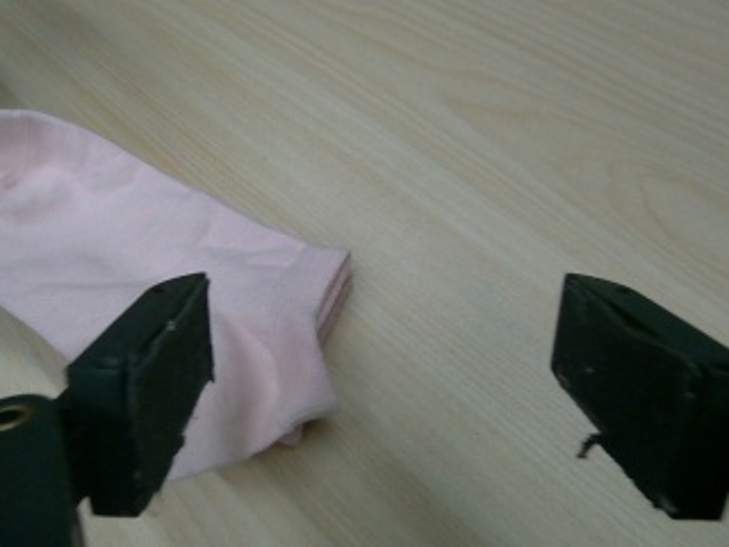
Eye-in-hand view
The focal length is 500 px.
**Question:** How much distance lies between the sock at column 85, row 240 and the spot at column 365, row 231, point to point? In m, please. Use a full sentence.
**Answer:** The sock at column 85, row 240 and the spot at column 365, row 231 sit about 0.114 metres from each other.

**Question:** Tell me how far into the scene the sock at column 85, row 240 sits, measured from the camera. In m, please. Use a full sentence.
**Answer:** Looking through the camera, the sock at column 85, row 240 is about 0.195 metres away.

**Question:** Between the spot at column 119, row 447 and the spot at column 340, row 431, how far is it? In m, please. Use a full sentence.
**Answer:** Going straight from the spot at column 340, row 431 to the spot at column 119, row 447 covers 0.108 metres.

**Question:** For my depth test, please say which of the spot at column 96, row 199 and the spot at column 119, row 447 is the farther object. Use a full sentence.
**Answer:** Between the spot at column 96, row 199 and the spot at column 119, row 447, the one lying at greater depth is the spot at column 96, row 199.

